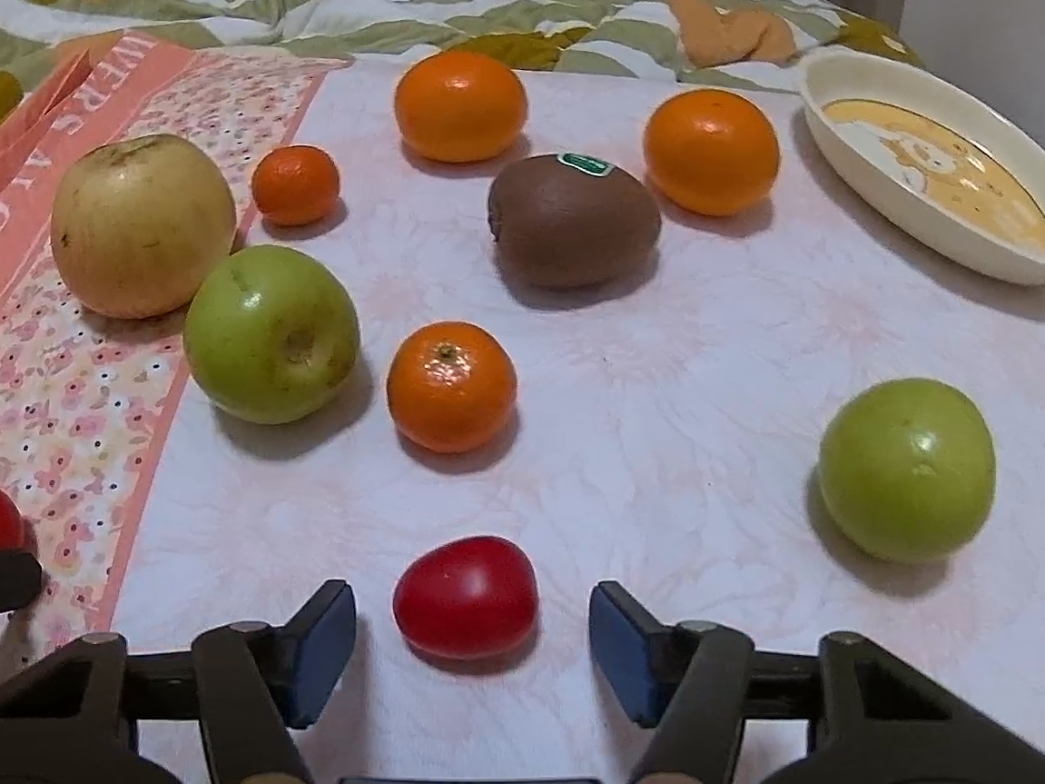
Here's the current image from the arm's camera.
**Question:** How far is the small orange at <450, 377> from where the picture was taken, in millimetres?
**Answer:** 183 millimetres.

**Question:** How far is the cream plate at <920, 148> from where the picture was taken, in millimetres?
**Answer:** 312 millimetres.

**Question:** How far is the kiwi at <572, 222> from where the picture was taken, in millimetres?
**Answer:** 216 millimetres.

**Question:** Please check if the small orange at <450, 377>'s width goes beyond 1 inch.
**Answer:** Yes.

